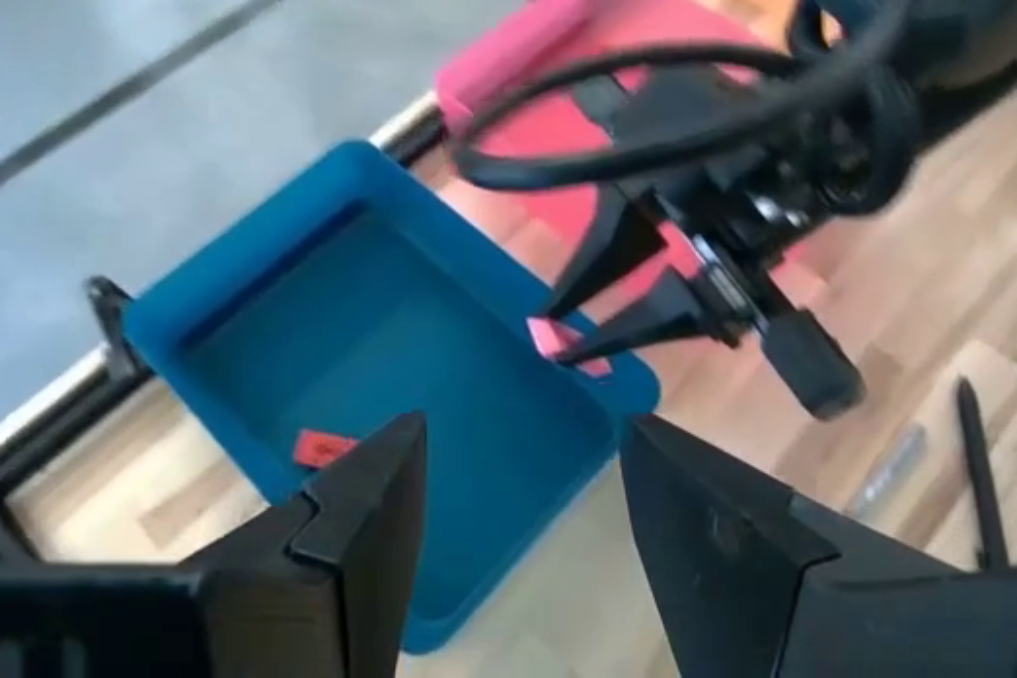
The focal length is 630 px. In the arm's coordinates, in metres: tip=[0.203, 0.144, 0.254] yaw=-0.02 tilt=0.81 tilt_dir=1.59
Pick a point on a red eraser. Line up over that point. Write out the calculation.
Red eraser: pixel (320, 445)
Going straight down, the gripper lands at: (515, 580)
Gap right in the picture ≈ -0.116 m
Gap up in the picture ≈ 0.076 m
Picture right, in the arm's axes = (cos(yaw), sin(yaw)) = (cos(-0.02), sin(-0.02)) = (1.000, -0.020)
Picture up, in the arm's axes = (-sin(yaw), cos(yaw)) = (0.020, 1.000)
Move = gap right * picture right + gap up * picture up = -0.116 * (1.000, -0.020) + 0.076 * (0.020, 1.000) = (-0.114, 0.078) m
New position = tip + move = (0.203, 0.144) + (-0.114, 0.078) = (0.089, 0.222) m
Length of the move = sqrt((-0.114)^2 + 0.078^2) = 0.138 m
Already lined up (within 0.02 m)? 0.138 >= 0.02, so no
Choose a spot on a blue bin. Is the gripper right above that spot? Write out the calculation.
Blue bin: pixel (338, 320)
Going straight down, the gripper lands at: (515, 580)
Gap right in the picture ≈ -0.114 m
Gap up in the picture ≈ 0.163 m
Picture right, in the arm's axes = (cos(yaw), sin(yaw)) = (cos(-0.02), sin(-0.02)) = (1.000, -0.020)
Picture up, in the arm's axes = (-sin(yaw), cos(yaw)) = (0.020, 1.000)
Move = gap right * picture right + gap up * picture up = -0.114 * (1.000, -0.020) + 0.163 * (0.020, 1.000) = (-0.111, 0.165) m
New position = tip + move = (0.203, 0.144) + (-0.111, 0.165) = (0.092, 0.309) m
Length of the move = sqrt((-0.111)^2 + 0.165^2) = 0.199 m
Lined up (within 0.02 m)? 0.199 >= 0.02, so no
